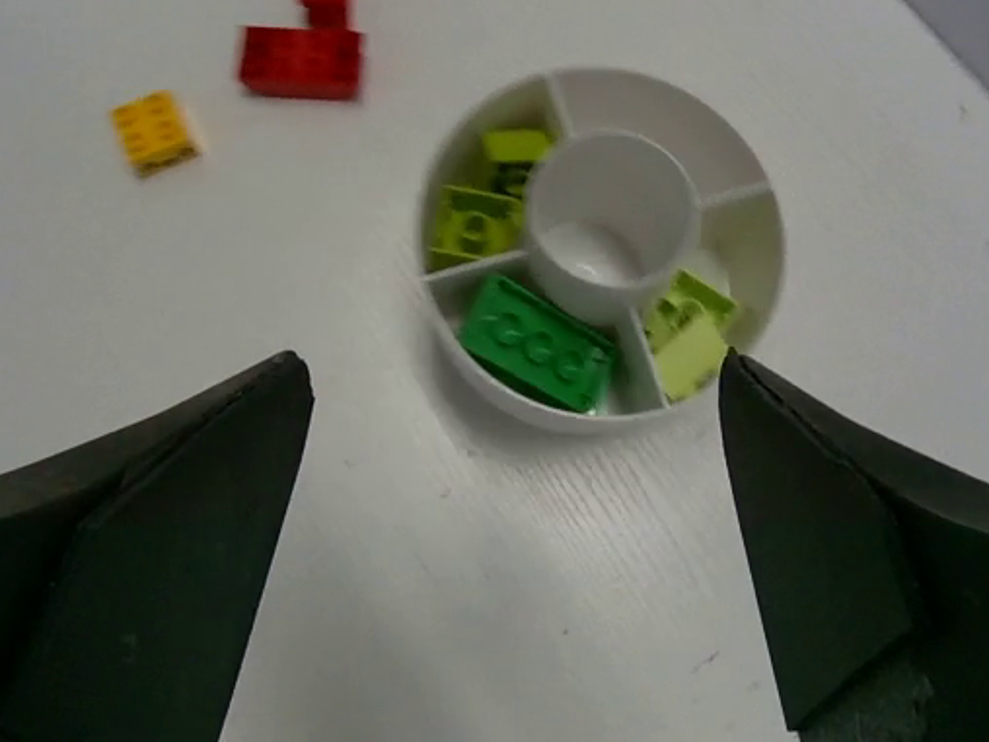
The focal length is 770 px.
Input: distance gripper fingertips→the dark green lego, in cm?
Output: 15.8 centimetres
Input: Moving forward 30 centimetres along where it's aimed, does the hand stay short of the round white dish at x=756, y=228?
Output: no
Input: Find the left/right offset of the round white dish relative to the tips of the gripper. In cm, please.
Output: 9.3 centimetres to the right
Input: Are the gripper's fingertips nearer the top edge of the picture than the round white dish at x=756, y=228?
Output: no
